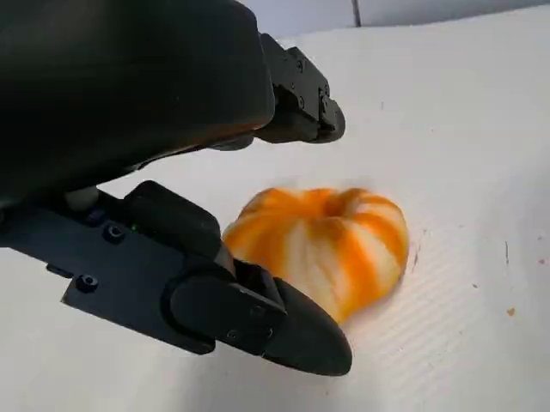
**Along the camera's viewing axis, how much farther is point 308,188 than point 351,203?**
66 millimetres.

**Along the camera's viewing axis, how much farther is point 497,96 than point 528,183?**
64 millimetres.

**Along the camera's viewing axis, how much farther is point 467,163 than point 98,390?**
37 millimetres.

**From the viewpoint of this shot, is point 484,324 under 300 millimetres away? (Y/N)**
Y.

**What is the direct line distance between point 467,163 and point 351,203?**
103 millimetres.

